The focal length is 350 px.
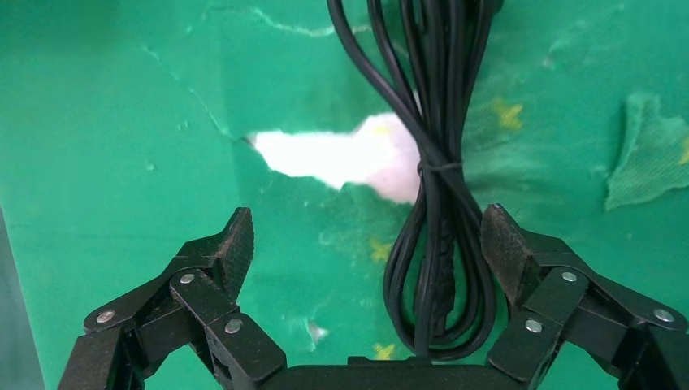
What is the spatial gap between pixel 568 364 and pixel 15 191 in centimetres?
42.8

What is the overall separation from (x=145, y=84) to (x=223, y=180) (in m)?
0.085

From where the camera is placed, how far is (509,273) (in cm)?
13.0

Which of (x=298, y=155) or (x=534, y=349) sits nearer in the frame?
(x=534, y=349)

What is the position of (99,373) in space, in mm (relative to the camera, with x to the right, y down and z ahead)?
(-53, 37, 75)

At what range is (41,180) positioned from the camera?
28.6 cm

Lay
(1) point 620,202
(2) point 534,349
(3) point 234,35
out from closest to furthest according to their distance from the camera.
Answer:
1. (2) point 534,349
2. (1) point 620,202
3. (3) point 234,35

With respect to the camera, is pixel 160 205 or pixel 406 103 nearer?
pixel 406 103

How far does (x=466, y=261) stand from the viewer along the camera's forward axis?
18.4cm

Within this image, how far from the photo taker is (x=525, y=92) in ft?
0.533

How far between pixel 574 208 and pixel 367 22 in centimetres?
13.6

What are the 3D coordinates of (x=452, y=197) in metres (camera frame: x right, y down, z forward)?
(0.053, -0.001, 0.177)

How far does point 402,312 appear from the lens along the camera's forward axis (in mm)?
203

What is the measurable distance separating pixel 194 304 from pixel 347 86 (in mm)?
136

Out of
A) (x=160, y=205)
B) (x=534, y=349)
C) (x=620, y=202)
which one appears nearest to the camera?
(x=534, y=349)

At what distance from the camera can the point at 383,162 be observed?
0.626 feet

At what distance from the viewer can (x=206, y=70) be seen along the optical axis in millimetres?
215

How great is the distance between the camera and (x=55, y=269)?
0.304m

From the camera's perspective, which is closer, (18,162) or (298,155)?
(298,155)

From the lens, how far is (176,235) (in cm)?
25.0

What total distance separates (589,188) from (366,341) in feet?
0.482

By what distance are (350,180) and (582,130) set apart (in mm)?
114

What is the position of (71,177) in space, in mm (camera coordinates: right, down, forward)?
(-214, -17, 274)
